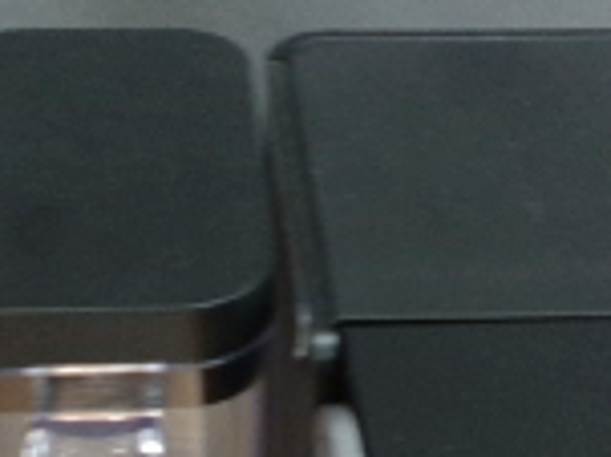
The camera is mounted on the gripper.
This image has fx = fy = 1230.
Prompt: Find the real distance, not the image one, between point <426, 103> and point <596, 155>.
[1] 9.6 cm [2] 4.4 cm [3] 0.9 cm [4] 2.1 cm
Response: 2

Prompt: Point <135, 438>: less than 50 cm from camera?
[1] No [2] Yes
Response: 2

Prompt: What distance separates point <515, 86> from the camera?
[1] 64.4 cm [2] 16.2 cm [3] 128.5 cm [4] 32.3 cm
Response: 4

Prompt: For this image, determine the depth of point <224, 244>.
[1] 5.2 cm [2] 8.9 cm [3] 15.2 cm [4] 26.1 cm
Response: 4

